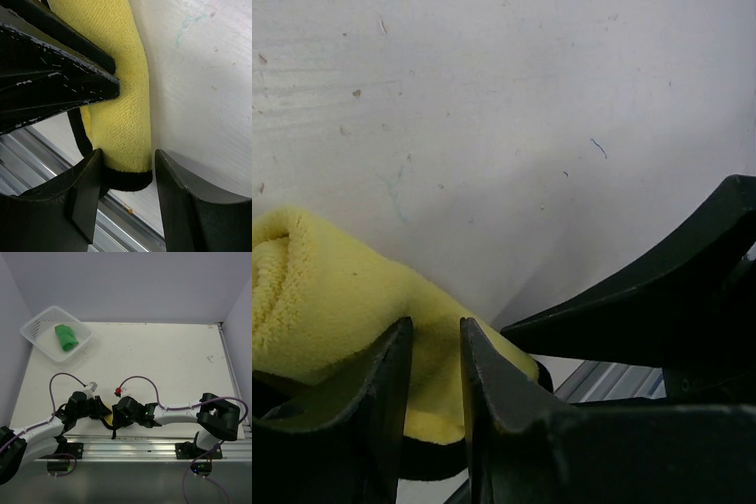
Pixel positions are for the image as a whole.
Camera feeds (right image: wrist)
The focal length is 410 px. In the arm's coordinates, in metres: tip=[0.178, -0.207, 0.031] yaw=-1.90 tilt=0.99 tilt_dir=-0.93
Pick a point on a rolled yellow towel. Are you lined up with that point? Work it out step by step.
Rolled yellow towel: at (294, 305)
Going straight down, the gripper lands at: (428, 320)
Error right in the image ≈ -0.052 m
Error up in the image ≈ 0.013 m
Image right, in the arm's axes = (cos(yaw), sin(yaw)) = (cos(-1.90), sin(-1.90)) = (-0.323, -0.946)
Image up, in the arm's axes = (-sin(yaw), cos(yaw)) = (0.946, -0.323)
Move = error right × image right + error up × image up = -0.052 × (-0.323, -0.946) + 0.013 × (0.946, -0.323) = (0.029, 0.045) m
Target = tip + move = (0.178, -0.207) + (0.029, 0.045) = (0.207, -0.162) m
Length of the move = √(0.029² + 0.045²) = 0.054 m
Lined up (within 0.02 m)? 0.054 ≥ 0.02, so no
